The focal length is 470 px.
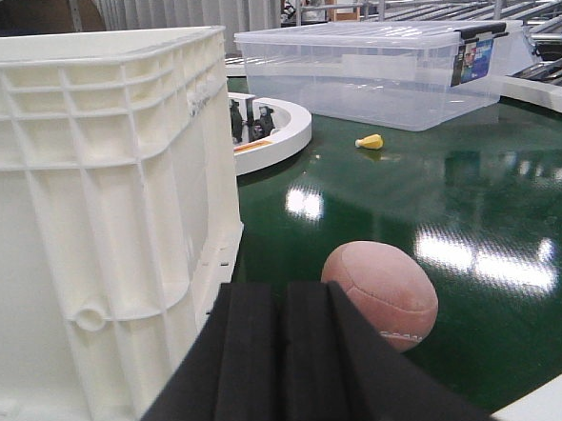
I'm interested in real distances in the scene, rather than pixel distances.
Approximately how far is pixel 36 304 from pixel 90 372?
5.0 centimetres

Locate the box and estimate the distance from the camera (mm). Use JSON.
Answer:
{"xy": [98, 217], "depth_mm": 235}

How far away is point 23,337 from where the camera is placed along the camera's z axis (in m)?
0.273

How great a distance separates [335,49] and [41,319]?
852 mm

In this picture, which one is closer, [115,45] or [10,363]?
[10,363]

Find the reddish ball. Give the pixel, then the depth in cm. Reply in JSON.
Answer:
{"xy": [385, 290], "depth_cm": 30.9}

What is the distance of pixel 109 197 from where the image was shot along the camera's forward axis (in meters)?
0.236

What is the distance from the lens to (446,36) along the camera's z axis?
83.4 centimetres

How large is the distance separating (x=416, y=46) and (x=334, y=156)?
10.05 inches

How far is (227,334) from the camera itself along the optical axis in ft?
0.306

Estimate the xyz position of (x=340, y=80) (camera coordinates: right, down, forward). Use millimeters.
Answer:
(127, -278, 997)

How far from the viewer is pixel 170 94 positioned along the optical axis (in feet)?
0.848

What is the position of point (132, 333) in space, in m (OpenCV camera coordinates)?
(-0.082, 0.069, 0.266)

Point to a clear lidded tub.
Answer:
(373, 73)

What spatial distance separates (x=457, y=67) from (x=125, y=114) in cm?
83.0

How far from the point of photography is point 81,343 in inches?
10.45

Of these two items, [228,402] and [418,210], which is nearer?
[228,402]

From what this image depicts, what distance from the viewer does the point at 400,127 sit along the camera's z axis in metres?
0.920

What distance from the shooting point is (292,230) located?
0.540m
